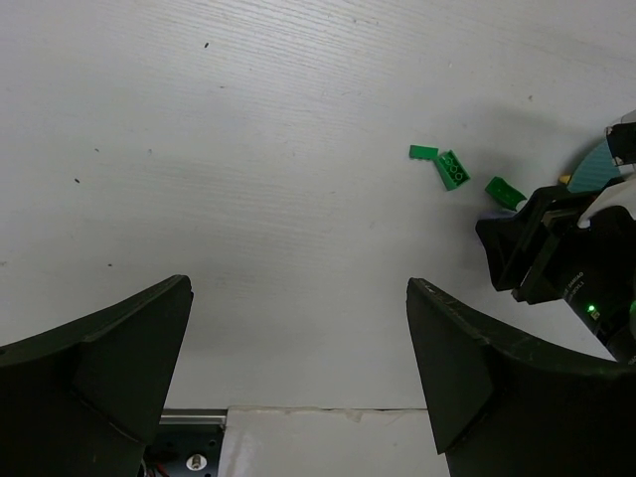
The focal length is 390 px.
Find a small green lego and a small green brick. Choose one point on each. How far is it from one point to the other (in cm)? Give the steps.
Small green lego: pixel (507, 196), depth ~ 37.1 cm
Small green brick: pixel (453, 174), depth ~ 35.0 cm
Gap in the image plane ~ 6.2 cm
Depth gap = 37.1 - 35.0 = 2.1 cm
Distance = sqrt(gap in the image plane**2 + depth gap**2) = sqrt(6.2**2 + 2.1**2) = 6.5 cm
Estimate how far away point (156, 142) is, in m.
0.300
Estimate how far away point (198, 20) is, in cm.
28.2
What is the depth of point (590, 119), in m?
0.378
